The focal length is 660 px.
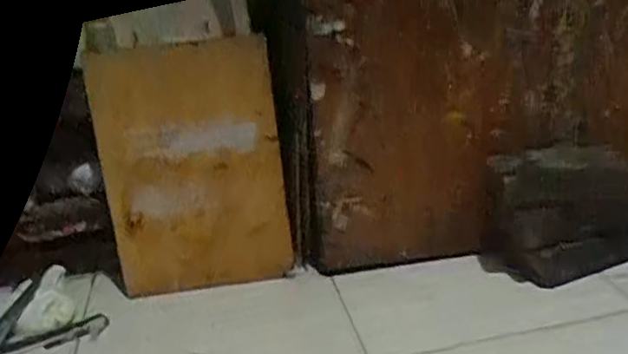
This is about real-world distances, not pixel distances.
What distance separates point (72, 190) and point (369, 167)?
499 mm

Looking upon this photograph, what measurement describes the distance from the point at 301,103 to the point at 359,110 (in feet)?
0.339

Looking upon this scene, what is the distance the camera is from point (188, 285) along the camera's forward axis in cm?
108.5

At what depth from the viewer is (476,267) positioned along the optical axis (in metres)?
1.070

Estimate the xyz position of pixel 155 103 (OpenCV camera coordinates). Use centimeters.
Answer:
(-24.8, -11.5, 103.5)

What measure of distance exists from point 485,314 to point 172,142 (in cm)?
53.9

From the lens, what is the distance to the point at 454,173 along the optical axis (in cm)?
103.6

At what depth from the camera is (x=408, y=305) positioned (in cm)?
100.5

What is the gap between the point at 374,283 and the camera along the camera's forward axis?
41.62 inches

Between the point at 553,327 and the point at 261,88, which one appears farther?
the point at 261,88

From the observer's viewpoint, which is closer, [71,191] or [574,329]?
[574,329]

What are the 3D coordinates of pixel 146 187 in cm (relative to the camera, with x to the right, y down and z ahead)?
(-26.9, 1.7, 105.8)

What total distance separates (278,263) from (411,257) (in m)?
0.221

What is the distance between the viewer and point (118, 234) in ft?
3.504

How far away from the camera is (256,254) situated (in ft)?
3.566

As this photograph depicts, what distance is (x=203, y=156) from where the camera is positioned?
3.452ft

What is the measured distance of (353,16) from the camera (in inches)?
34.97

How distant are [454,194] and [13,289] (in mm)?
736

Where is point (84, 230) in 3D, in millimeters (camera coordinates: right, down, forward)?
(-388, 90, 1115)

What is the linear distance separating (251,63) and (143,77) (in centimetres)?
16.9

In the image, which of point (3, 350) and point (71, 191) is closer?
point (3, 350)
